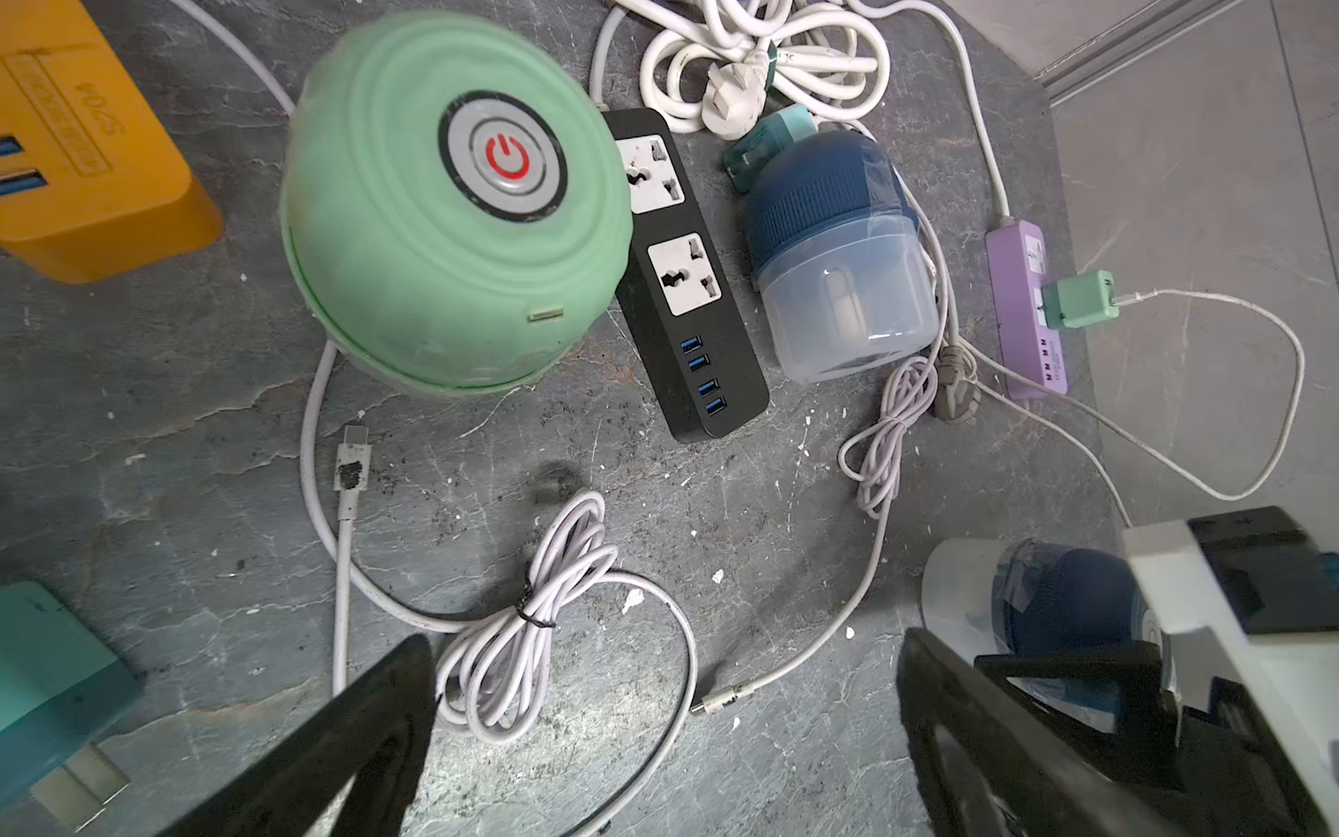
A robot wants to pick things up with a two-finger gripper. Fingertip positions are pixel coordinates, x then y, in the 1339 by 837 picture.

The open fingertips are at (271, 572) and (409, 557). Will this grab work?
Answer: Yes

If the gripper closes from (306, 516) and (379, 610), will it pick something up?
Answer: No

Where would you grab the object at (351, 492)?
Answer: [[299, 556], [387, 551]]

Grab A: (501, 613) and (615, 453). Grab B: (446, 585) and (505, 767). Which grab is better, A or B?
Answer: B

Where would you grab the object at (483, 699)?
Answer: [[467, 548], [635, 596]]

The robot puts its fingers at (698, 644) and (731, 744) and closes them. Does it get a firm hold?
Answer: Yes

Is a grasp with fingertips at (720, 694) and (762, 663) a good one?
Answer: No

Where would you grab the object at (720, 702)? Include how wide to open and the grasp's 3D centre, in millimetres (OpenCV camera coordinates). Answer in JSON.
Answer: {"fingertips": [[734, 649], [749, 708]], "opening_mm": 30, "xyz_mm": [39, 136, 245]}

